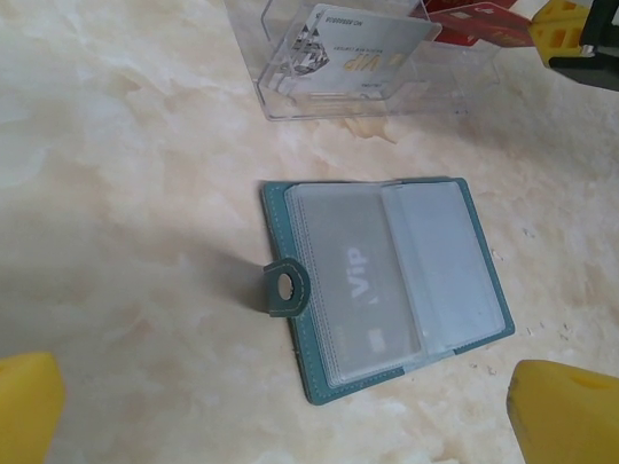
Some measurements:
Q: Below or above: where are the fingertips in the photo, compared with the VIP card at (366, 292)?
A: Below.
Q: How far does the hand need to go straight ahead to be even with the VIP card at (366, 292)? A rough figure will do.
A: 0.11 m.
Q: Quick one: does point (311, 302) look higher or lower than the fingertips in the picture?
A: Higher.
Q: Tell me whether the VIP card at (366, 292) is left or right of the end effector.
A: Right.
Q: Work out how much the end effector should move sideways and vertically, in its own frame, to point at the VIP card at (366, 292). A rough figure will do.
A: Right by 0.04 m and down by 0.06 m.
